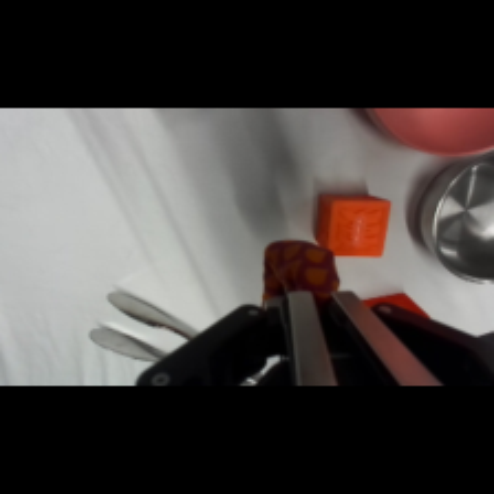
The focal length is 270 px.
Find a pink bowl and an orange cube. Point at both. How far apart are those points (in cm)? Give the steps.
Pink bowl: pixel (435, 131), depth: about 26.0 cm
Orange cube: pixel (358, 226), depth: about 26.0 cm
Offset across the image: about 11.9 cm
Depth offset = 26.0 - 26.0 = 0.0 cm
Straight-line distance = sqrt(offset across the image^2 + depth offset^2) = sqrt(11.9^2 + 0.0^2) = 11.9 cm
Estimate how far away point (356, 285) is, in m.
0.331
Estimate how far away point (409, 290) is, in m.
0.332
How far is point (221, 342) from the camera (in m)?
0.092
